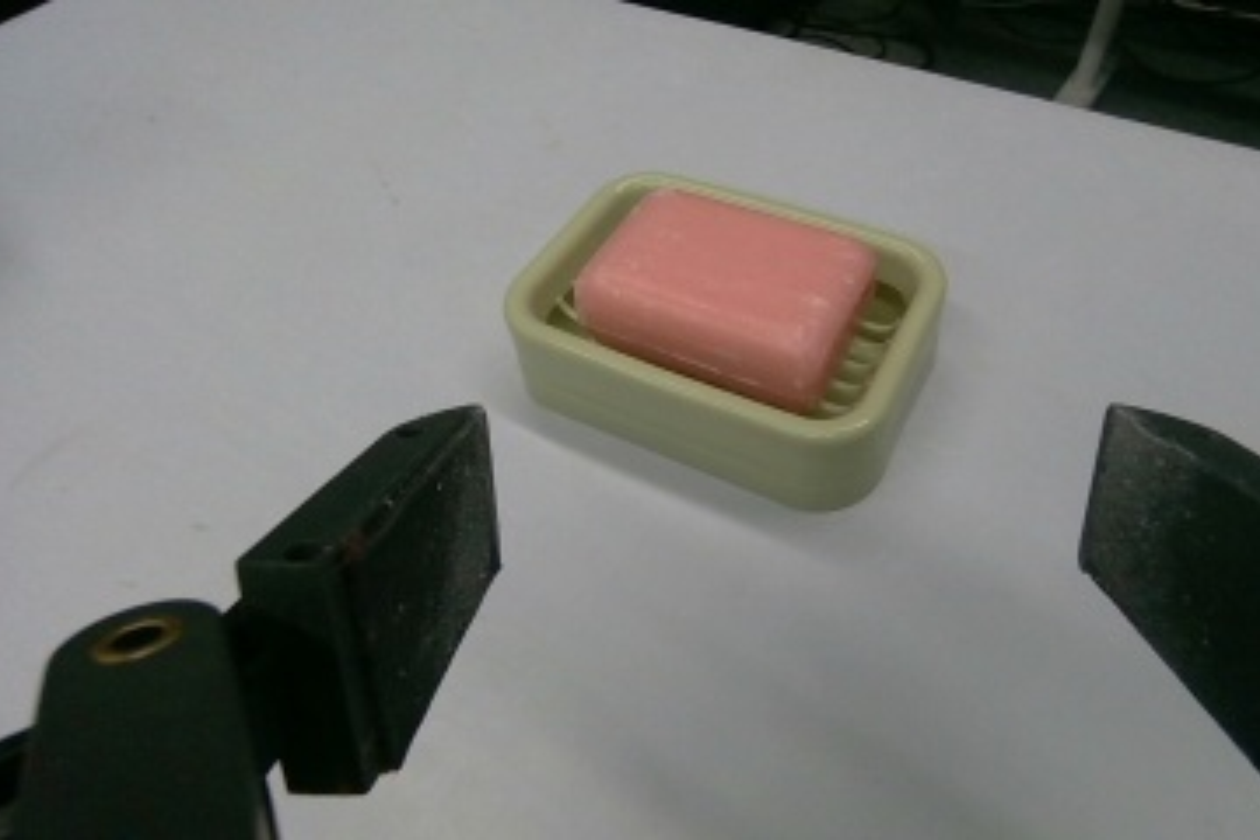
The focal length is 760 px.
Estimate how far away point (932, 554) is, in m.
0.208
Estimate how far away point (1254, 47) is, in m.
1.677
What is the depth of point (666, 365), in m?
0.220
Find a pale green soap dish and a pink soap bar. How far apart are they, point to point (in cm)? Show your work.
Pale green soap dish: at (803, 460), depth ≈ 20.2 cm
Pink soap bar: at (719, 288), depth ≈ 21.1 cm
Offset in the image plane ≈ 5.2 cm
Depth offset = 21.1 − 20.2 = 0.9 cm
Total distance = √(offset in the image plane² + depth offset²) = √(5.2² + 0.9²) = 5.3 cm
